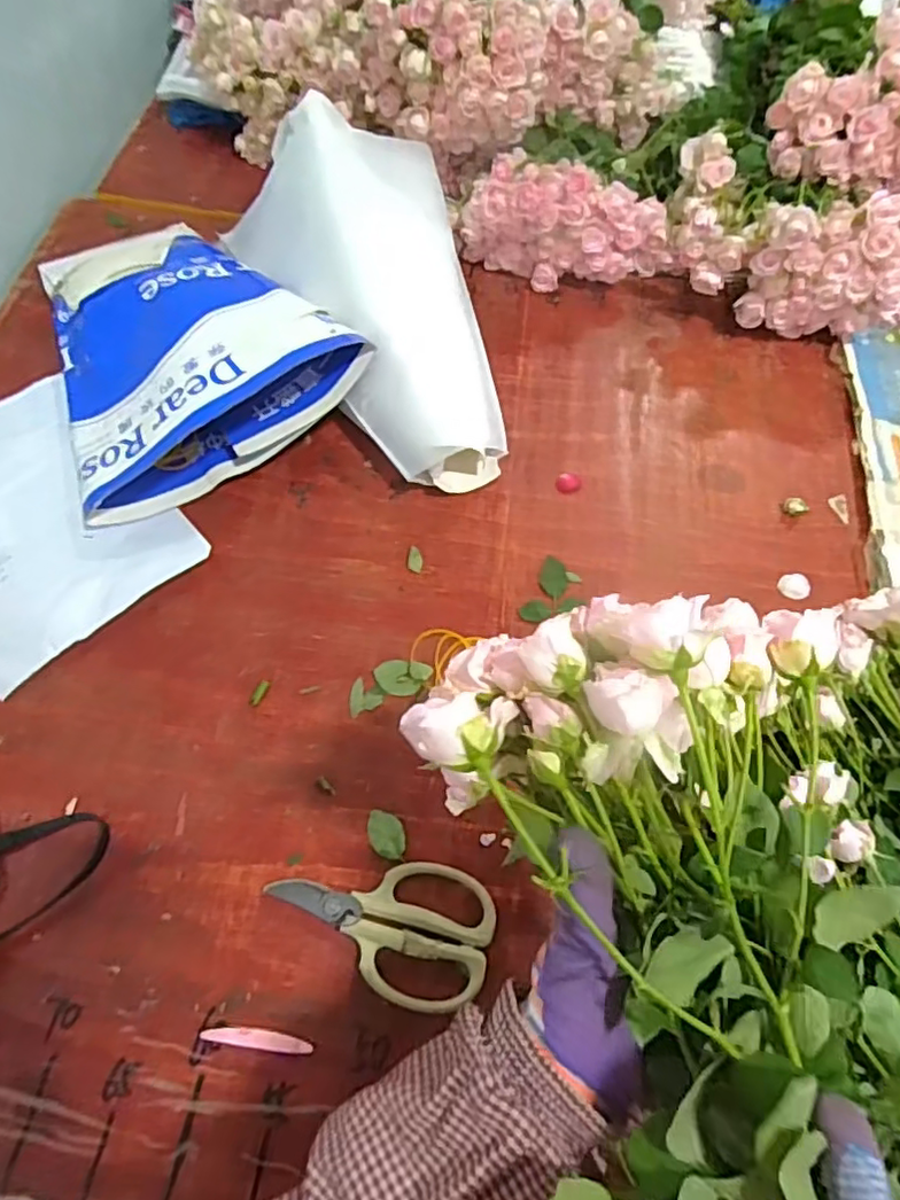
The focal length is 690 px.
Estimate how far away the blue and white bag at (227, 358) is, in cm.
68.3
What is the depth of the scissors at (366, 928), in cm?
48.3
